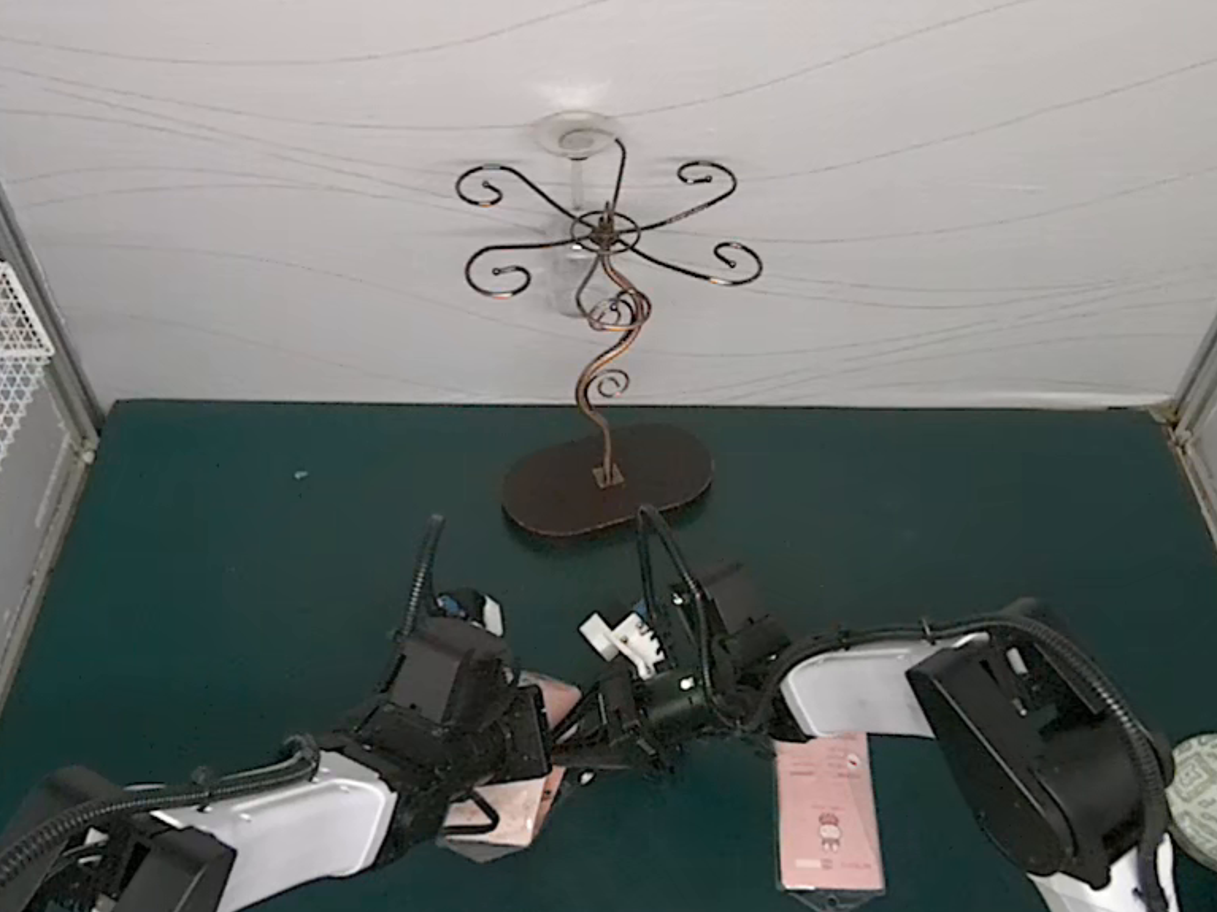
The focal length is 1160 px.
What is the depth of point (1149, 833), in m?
0.578
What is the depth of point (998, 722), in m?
0.611
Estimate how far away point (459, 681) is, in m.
0.739
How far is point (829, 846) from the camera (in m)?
0.924
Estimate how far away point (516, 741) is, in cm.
85.0
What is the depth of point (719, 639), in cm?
87.6
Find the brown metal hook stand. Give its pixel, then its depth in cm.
(632, 479), 116.8 cm
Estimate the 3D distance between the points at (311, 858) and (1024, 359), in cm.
93.0
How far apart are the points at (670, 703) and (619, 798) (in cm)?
10.9
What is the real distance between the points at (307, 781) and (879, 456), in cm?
77.8
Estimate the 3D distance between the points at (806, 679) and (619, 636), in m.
0.236
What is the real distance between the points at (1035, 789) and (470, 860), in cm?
45.7
